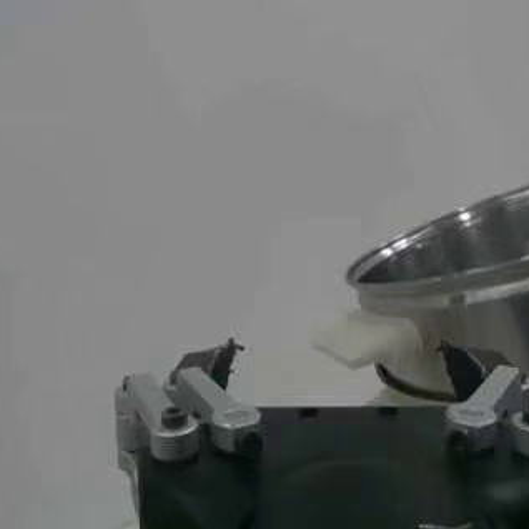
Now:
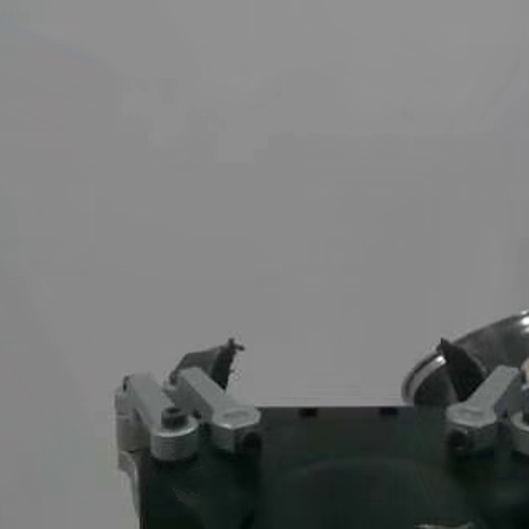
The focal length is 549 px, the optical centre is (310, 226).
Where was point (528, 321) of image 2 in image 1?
[466, 217]
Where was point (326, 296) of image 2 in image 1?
[276, 212]
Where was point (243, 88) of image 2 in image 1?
[181, 4]
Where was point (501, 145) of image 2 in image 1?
[441, 59]
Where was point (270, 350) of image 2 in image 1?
[223, 266]
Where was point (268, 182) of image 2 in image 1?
[212, 100]
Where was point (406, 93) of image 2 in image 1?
[347, 8]
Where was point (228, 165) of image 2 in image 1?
[171, 84]
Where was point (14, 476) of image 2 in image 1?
out of view
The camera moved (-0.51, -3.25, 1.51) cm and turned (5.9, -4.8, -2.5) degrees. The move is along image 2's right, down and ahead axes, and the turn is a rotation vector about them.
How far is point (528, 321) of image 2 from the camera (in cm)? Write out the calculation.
Match in image 1: (466, 217)
Lens distortion: small
Without the rotation = (466, 217) rotated by (-5.9, 4.8, 2.5) degrees = (517, 282)
Disparity in y = 282 − 321 = -39 px
Pixels from centre = 282 − 226 = 56 px
Depth = (focal length × move down − pixels from centre × move ahead) ÷ disparity = (549 × (-3.25) − 56 × 1.51) ÷ (-39) = (-1784.25 − 84.56) ÷ (-39) = -1868.81 ÷ (-39) = 47.9 cm
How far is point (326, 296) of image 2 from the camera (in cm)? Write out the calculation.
Match in image 1: (276, 212)
Lens distortion: small
Without the rotation = (276, 212) rotated by (-5.9, 4.8, 2.5) degrees = (321, 268)
Disparity in y = 268 − 296 = -28 px
Pixels from centre = 268 − 226 = 42 px
Depth = (focal length × move down − pixels from centre × move ahead) ÷ disparity = (549 × (-3.25) − 42 × 1.51) ÷ (-28) = (-1784.25 − 63.42) ÷ (-28) = -1847.67 ÷ (-28) = 66.0 cm
